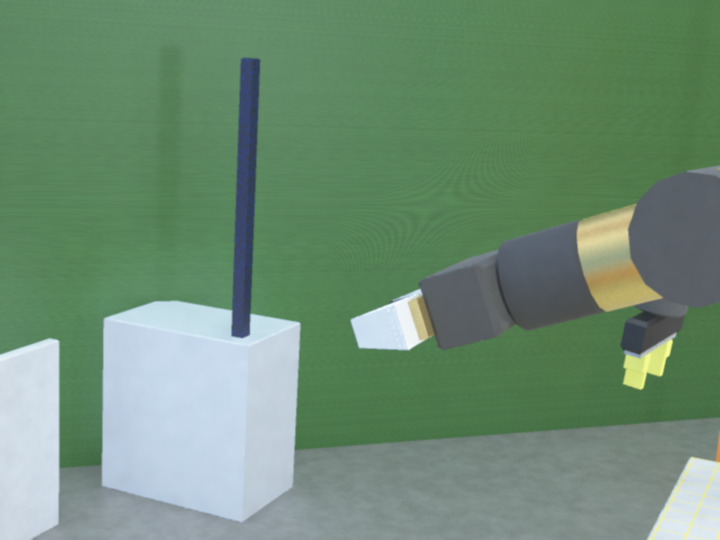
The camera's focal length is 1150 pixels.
**Question:** Distance to point (548, 431) exceeds distance to point (636, 383) by how much?
**Answer:** 2.61 m.

**Question:** Is the distance from the camera to point (687, 242) smaller than the distance from the camera to point (319, 124)?
**Answer:** Yep.

**Question:** Which is more close to camera, point (628, 360) or point (247, 170)?
**Answer:** Point (628, 360).

**Question:** Say the depth of point (307, 535).
**Answer:** 3.09 m.

**Question:** How far is it from point (307, 535) over to point (247, 170)?
**Answer:** 0.99 m.

